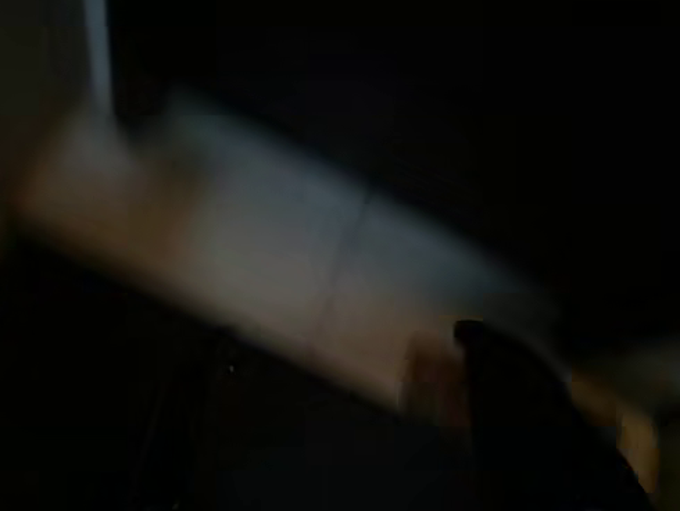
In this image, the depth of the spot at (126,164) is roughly 85.7 centimeters.
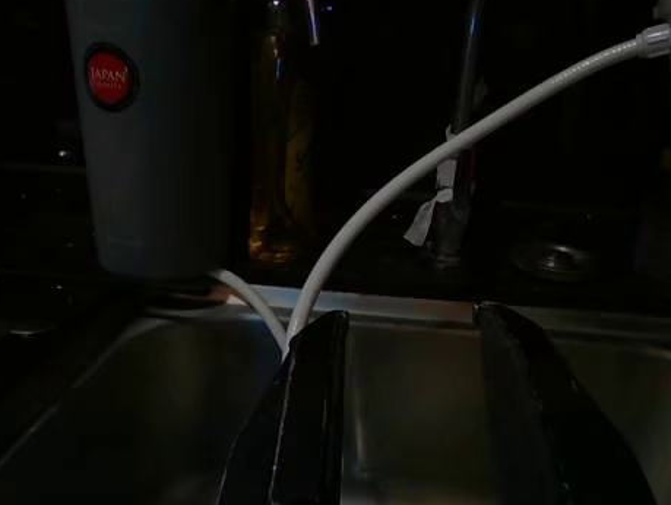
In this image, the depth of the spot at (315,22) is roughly 36.4 centimeters.
